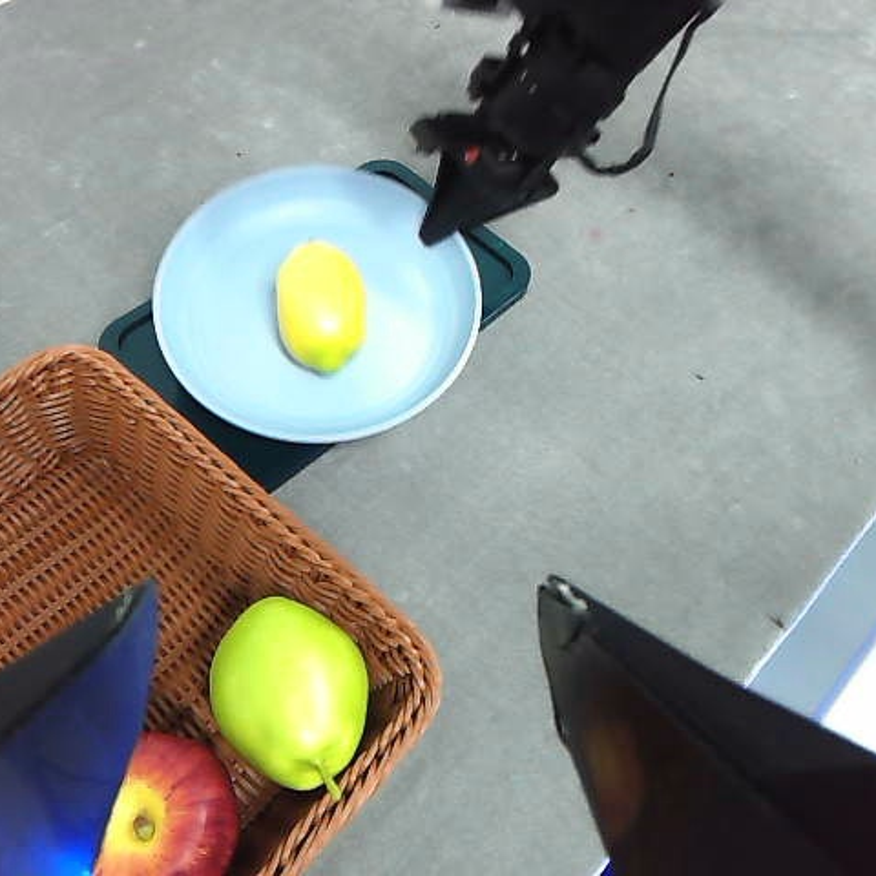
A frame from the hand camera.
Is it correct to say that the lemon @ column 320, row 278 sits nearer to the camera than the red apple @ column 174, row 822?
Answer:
No
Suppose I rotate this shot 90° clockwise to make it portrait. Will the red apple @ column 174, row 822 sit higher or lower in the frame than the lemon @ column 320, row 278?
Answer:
Higher
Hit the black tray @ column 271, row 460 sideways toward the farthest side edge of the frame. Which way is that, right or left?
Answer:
Right
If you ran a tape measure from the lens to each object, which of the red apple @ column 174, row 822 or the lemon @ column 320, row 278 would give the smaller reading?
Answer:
The red apple
